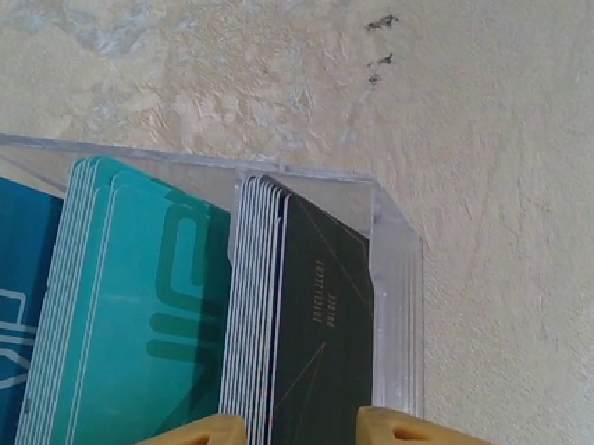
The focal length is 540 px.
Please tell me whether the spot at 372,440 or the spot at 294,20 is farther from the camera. The spot at 294,20
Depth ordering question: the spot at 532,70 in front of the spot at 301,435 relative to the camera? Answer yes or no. No
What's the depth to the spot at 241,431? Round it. 9 cm
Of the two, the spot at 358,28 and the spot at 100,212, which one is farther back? The spot at 358,28
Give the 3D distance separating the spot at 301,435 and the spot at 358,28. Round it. 15 cm
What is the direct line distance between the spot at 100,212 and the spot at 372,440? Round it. 7 cm
